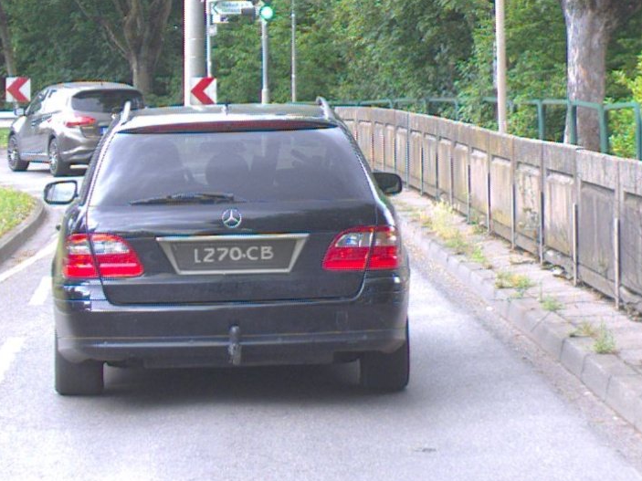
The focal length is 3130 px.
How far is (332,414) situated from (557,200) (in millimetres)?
8960

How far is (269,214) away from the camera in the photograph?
14.4 metres

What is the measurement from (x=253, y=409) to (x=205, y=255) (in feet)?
3.31

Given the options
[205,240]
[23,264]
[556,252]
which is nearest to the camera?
[205,240]

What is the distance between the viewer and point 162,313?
1445 centimetres

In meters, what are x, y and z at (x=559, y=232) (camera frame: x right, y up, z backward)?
(1.78, 0.06, -23.39)

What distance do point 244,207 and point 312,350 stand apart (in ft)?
2.38

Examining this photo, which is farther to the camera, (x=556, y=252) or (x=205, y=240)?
(x=556, y=252)

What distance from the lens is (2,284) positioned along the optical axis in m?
24.6

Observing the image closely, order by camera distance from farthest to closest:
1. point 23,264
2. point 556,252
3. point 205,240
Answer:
point 23,264
point 556,252
point 205,240

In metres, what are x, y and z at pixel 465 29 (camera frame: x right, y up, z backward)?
(2.60, 3.77, -56.16)

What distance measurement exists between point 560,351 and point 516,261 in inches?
225

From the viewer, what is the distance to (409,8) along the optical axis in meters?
57.1

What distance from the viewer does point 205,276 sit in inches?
554

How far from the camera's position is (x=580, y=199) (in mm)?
22378

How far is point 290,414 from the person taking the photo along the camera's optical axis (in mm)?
14914

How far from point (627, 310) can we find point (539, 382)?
10.3ft

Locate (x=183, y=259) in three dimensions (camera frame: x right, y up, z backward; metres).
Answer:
(-0.64, -0.09, -14.50)

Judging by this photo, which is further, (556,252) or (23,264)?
(23,264)

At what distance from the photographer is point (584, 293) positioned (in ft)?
68.0

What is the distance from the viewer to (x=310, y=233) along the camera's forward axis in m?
14.5

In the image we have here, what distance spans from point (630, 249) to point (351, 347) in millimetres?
5399
